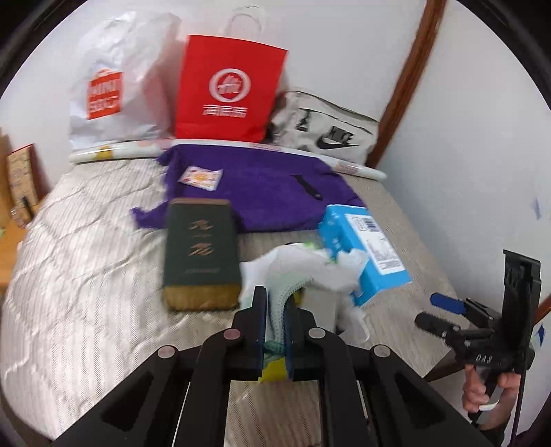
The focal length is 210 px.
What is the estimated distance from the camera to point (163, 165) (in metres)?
0.36

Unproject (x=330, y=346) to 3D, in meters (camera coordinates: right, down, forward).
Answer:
(0.021, 0.039, 0.067)

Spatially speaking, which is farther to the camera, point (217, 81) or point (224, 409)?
point (217, 81)

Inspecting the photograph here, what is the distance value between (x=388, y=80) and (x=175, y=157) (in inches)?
30.29

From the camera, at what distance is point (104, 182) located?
29.4 cm

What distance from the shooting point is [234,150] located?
0.41 m

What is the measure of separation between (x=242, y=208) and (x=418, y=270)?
39.0 cm

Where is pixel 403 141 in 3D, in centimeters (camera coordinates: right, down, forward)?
(49.5, -36.5, 62.1)

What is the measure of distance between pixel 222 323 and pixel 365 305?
0.19 metres

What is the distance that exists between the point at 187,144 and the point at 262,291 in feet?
1.24

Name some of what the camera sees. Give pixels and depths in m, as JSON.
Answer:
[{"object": "black strap", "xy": [307, 187], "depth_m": 0.434}, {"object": "white roll", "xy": [131, 151], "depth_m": 0.339}, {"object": "pale green cloth", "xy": [281, 292], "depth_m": 0.107}, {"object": "small printed packet", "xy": [201, 178], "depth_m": 0.356}]

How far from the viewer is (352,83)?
1.724ft

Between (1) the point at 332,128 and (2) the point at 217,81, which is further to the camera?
(1) the point at 332,128

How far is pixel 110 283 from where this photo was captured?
194 mm

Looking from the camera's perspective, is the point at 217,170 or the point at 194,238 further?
the point at 217,170

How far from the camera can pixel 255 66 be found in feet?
1.14

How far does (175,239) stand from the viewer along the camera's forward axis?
19.2cm

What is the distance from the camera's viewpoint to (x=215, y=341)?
73mm
